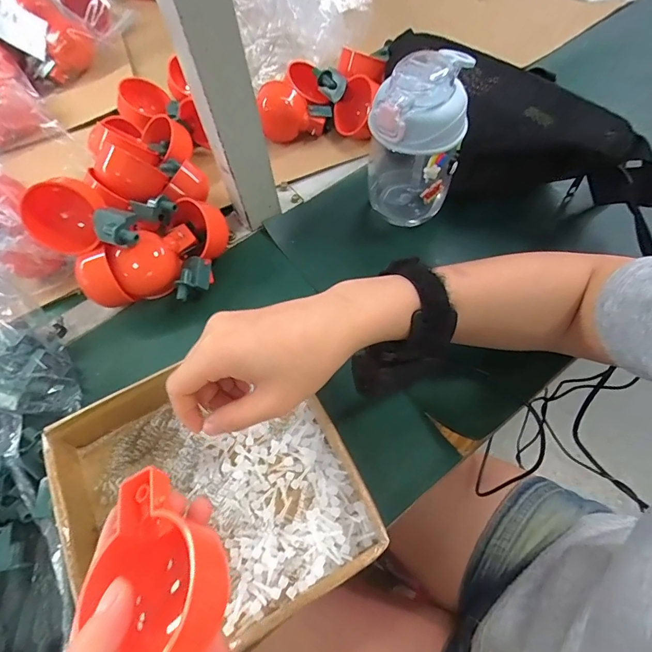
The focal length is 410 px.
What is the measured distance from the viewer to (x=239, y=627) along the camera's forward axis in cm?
26.5

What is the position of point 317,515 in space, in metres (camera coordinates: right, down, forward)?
(-0.006, 0.134, 0.286)

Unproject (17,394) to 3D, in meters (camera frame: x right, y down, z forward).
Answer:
(-0.254, 0.056, 0.335)

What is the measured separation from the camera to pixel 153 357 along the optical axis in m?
0.394

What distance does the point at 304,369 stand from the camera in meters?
0.238

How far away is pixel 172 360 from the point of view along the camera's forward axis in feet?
1.298

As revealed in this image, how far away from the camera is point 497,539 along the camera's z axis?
42.6cm

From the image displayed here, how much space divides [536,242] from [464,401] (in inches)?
9.32

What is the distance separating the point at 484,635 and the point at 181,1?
1.766 ft

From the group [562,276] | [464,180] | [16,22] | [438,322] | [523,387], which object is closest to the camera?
[438,322]

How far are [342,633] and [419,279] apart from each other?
0.384 metres

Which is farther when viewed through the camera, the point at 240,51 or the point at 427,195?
the point at 427,195

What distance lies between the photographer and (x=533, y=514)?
0.433 m

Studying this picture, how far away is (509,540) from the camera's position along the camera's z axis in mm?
422

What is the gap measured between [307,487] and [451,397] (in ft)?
0.442

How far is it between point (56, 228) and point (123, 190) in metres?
0.067

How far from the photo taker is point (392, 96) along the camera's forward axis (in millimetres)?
310

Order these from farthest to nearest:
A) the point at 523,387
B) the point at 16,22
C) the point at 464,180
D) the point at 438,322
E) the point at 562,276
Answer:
the point at 16,22 > the point at 464,180 > the point at 523,387 > the point at 562,276 > the point at 438,322

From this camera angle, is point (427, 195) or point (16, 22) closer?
point (427, 195)

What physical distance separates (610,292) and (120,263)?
0.394 m

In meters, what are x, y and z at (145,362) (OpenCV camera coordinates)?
(-0.174, 0.035, 0.392)

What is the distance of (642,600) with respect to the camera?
215 mm

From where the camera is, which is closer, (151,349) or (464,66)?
(464,66)
